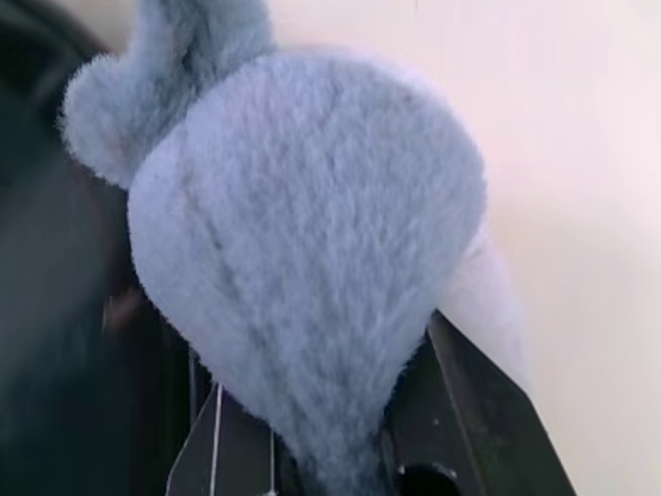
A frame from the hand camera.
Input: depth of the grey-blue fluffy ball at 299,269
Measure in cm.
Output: Roughly 6.8 cm.
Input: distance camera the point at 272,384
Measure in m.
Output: It's roughly 0.067 m from the lens.
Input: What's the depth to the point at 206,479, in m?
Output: Somewhere near 0.064 m.
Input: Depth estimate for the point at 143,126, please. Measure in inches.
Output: About 3.1 in.
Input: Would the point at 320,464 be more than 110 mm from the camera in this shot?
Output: No.
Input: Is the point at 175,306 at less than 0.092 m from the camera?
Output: Yes.
